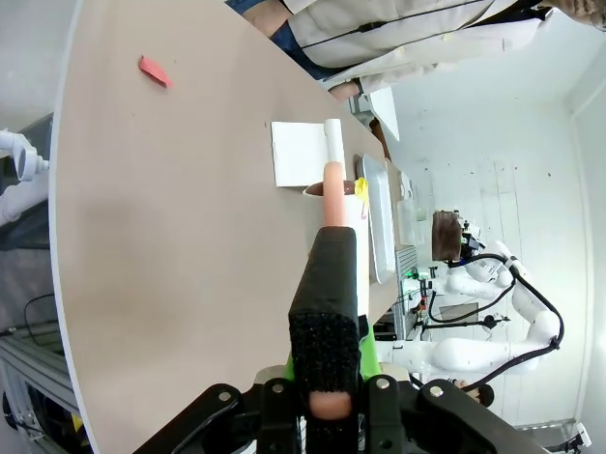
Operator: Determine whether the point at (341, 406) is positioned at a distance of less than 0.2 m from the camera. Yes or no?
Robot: Yes
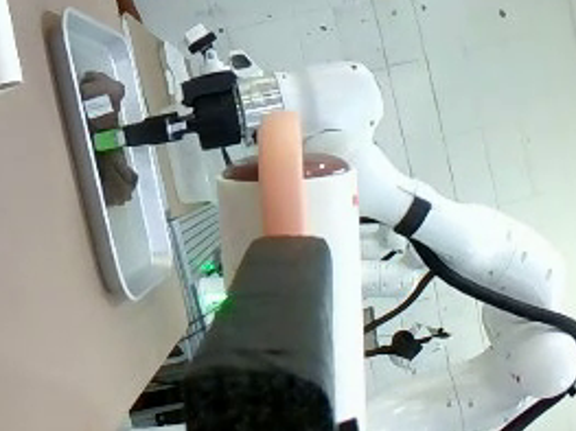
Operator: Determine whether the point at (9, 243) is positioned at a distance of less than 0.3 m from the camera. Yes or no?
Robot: No
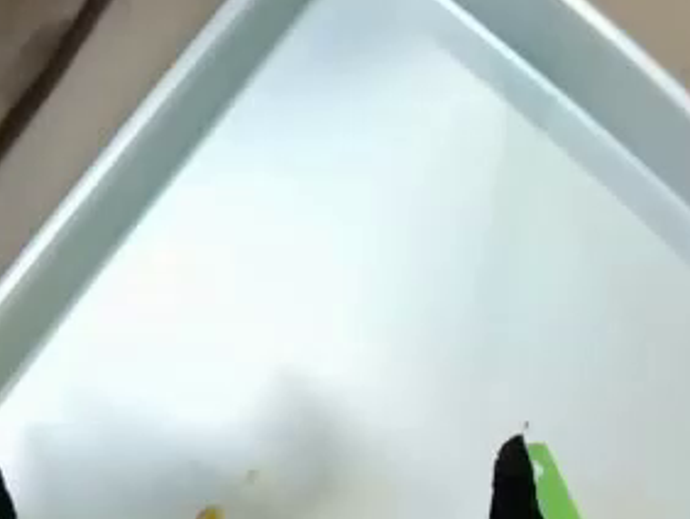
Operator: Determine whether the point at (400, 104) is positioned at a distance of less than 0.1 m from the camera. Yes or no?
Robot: No
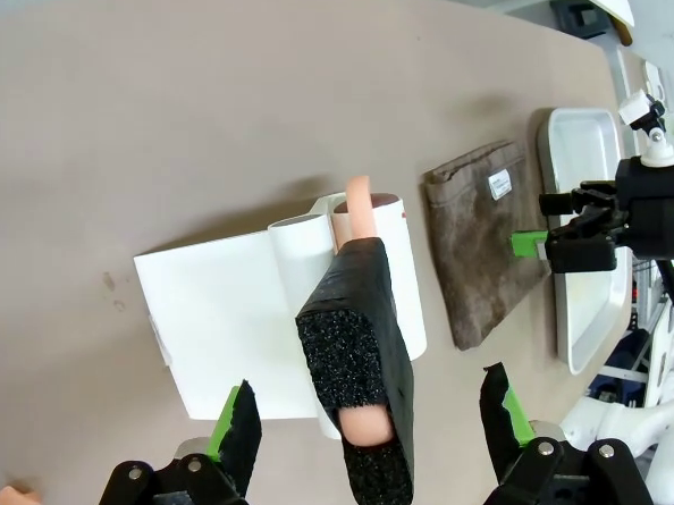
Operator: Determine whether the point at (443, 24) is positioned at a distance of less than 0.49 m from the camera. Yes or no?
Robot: Yes
